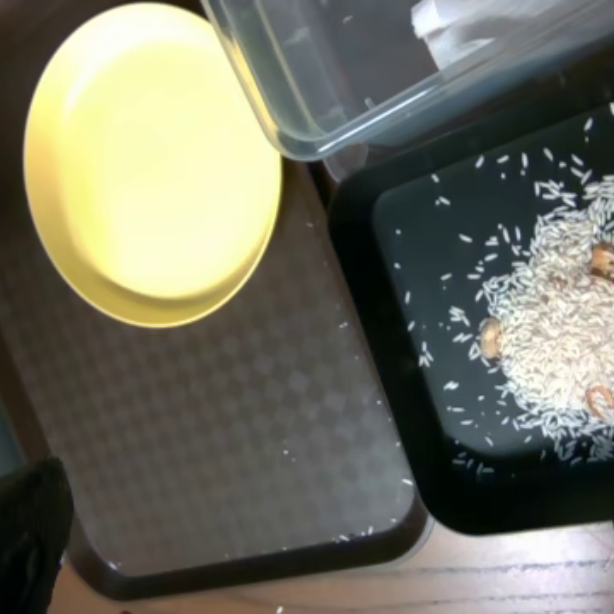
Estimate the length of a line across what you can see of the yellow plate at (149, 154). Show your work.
True size ≈ 18.4 cm
Opposite edges: (73, 32), (217, 307)
Size in the image = sqrt((217 - 73)^2 + (307 - 32)^2) = 310 px
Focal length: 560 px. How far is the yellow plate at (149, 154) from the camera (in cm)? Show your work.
Depth = focal length * true size / size in the image = 560 * 18.4 / 310 = 33.2 cm
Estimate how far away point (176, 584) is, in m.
0.395
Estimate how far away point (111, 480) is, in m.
0.403
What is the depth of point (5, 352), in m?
0.419
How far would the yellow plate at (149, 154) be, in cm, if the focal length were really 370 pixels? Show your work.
Depth = focal length * true size / size in the image = 370 * 18.4 / 310 = 22.0 cm
